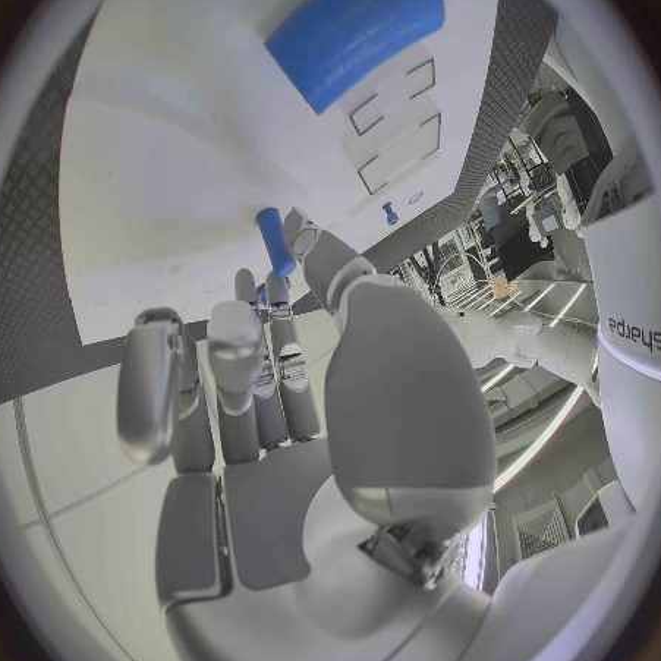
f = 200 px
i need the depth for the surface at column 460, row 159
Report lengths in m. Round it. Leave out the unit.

0.18

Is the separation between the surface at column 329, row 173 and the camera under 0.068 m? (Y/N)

N

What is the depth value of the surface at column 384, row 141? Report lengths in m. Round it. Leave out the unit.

0.10

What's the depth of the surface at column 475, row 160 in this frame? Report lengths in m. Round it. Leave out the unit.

0.20

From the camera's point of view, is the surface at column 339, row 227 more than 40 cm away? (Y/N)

N

